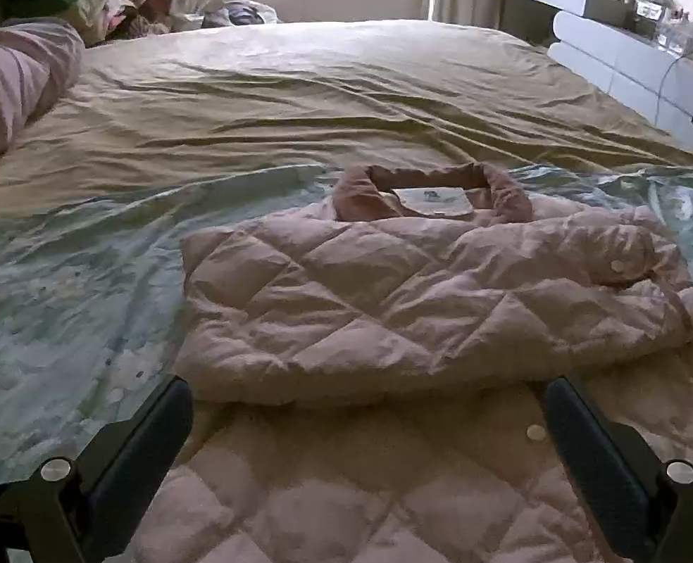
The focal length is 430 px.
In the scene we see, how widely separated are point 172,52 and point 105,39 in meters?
0.650

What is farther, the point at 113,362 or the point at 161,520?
the point at 113,362

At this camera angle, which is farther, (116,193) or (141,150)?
(141,150)

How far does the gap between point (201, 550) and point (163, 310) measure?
0.820 feet

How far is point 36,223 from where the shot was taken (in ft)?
1.644

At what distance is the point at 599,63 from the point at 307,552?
217.8 cm

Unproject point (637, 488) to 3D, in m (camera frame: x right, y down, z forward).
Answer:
(0.054, 0.040, 0.062)

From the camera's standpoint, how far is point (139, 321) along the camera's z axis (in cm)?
38.9

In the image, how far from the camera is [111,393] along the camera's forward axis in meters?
0.325

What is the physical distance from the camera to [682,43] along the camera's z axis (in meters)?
1.276

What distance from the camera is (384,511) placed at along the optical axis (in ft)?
0.776

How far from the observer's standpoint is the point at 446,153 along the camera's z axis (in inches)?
24.53

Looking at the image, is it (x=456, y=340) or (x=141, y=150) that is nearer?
(x=456, y=340)

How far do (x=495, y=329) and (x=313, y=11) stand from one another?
2643 mm

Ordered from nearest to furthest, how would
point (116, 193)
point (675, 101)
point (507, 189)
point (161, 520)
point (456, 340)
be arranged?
point (161, 520) < point (456, 340) < point (507, 189) < point (116, 193) < point (675, 101)

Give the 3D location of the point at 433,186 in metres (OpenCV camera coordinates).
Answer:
(0.109, -0.119, 0.530)

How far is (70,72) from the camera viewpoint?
0.863 m

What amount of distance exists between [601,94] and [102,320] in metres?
1.161

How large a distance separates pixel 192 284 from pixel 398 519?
237 millimetres

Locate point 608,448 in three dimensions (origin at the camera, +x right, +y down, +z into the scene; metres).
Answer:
(0.055, 0.036, 0.075)

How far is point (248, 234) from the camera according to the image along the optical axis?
14.48 inches

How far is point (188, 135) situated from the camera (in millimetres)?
675

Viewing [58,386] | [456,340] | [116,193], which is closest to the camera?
[456,340]
